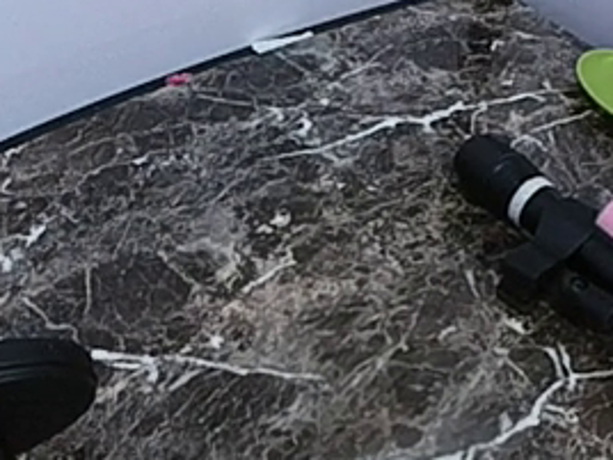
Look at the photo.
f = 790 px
From the viewpoint of this shot, is the spot at column 3, row 424 under 21 cm away? -> No
distance from camera to the spot at column 325, row 367? Answer in centimeters. -> 43.1 cm
How far does the camera sit from the spot at column 46, row 30? Answer in centimeters. -> 53.9 cm
Which one is more in the foreground, the spot at column 277, row 426 or the spot at column 405, row 94? -> The spot at column 277, row 426
